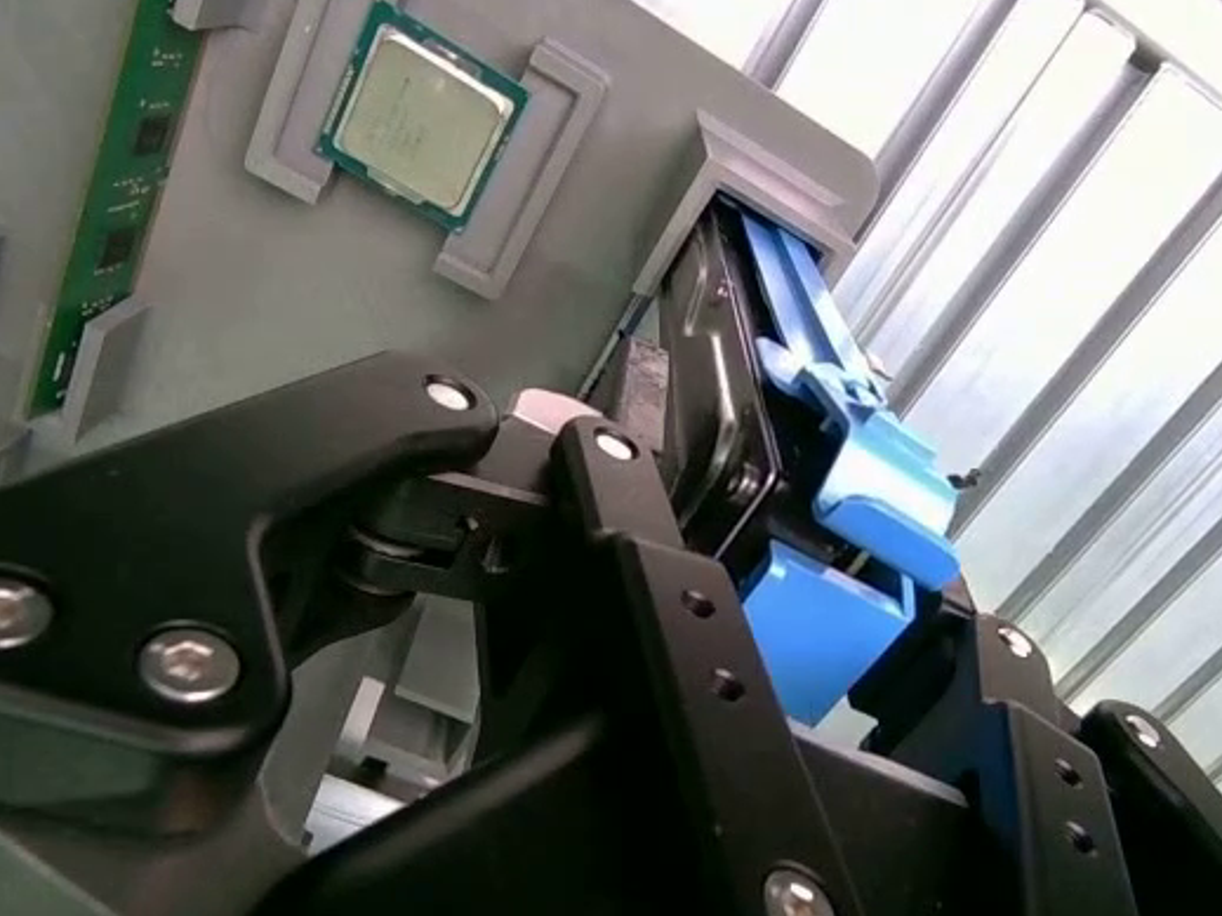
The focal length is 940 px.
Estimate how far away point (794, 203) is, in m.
0.204
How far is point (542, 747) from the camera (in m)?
0.076
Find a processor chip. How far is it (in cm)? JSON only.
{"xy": [422, 114], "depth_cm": 20.8}
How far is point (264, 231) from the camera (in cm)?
23.3
